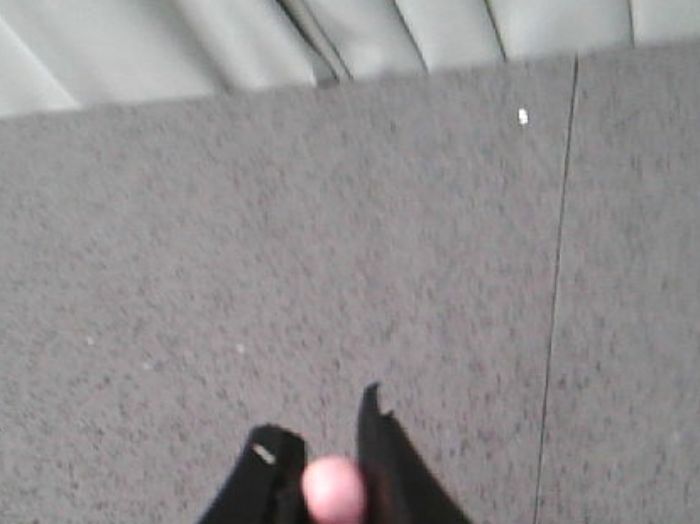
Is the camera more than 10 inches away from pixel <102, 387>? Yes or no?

Yes

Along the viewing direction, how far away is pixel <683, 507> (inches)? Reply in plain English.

The depth of pixel <683, 507> is 12.5 inches.

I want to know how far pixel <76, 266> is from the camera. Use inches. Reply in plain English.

From the lens, pixel <76, 266> is about 19.9 inches away.

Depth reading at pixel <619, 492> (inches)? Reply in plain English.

The z-distance from the camera to pixel <619, 492> is 12.8 inches.

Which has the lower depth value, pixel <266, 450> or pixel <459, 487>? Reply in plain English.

Of pixel <266, 450> and pixel <459, 487>, the one in front from the camera's view is pixel <266, 450>.

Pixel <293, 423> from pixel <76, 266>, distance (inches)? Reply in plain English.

distance from pixel <293, 423> to pixel <76, 266> is roughly 7.8 inches

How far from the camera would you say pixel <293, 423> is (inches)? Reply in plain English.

The range from the camera to pixel <293, 423> is 15.3 inches.

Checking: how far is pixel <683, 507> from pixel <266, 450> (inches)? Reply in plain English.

The real-world distance between pixel <683, 507> and pixel <266, 450> is approximately 10.3 inches.

